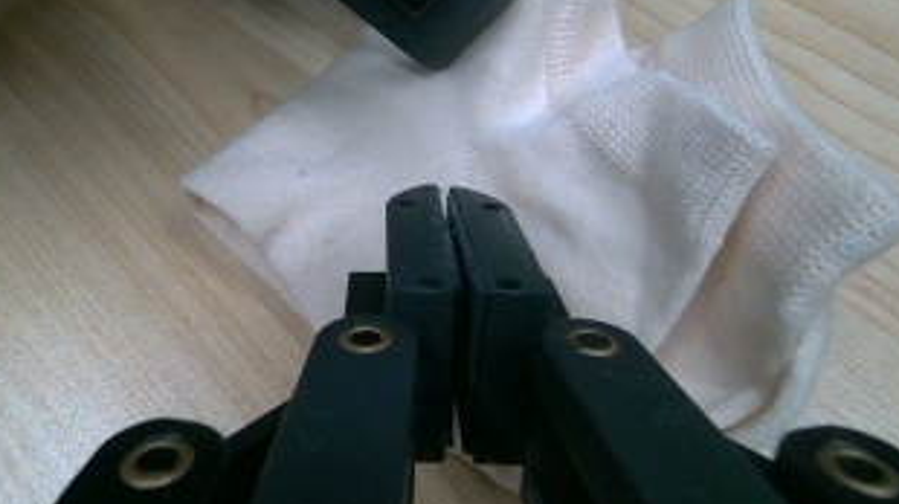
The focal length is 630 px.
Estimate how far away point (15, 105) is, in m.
0.143
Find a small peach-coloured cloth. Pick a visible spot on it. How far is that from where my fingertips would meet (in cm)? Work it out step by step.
Where the fingertips would meet: at (440, 256), depth ≈ 11.2 cm
Small peach-coloured cloth: at (700, 212), depth ≈ 7.9 cm
Ahead = object depth - fingertip depth = 7.9 - 11.2 = -3.3 cm
Right of the fingertips ≈ 3.0 cm
Down from the fingertips ≈ -0.7 cm
Straight-line distance = √(ahead² + right² + down²) = √((-3.3)² + 3.0² + (-0.7)²) = 4.5 cm
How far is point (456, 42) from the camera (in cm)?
10.6
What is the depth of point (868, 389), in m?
0.107
